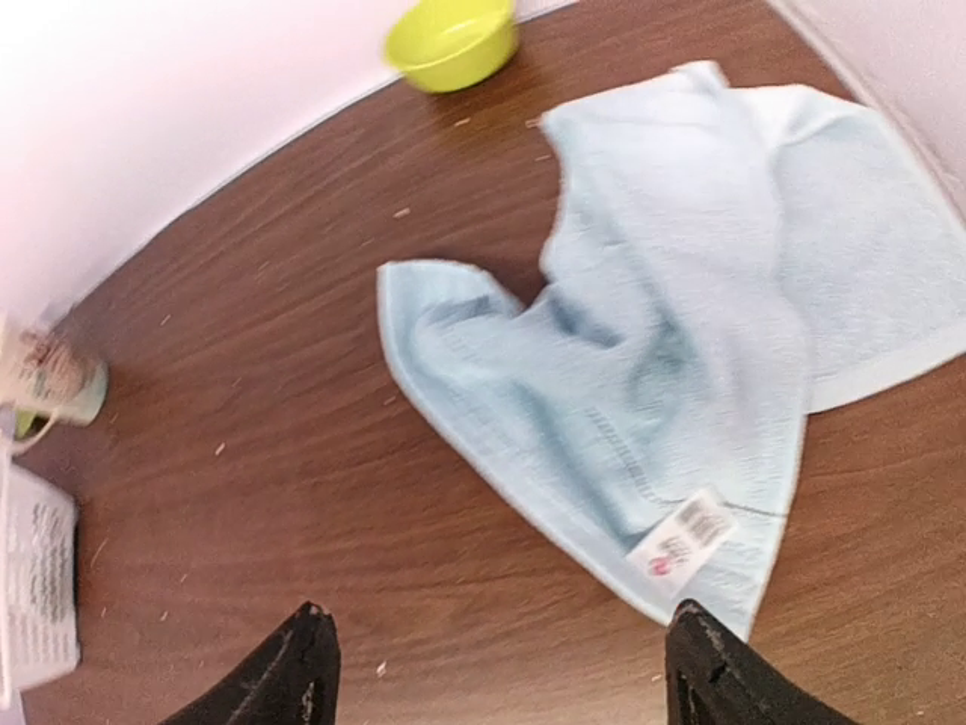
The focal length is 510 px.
- With respect to the TCP, which is closer, the white label or the blue towel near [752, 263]?
- the white label
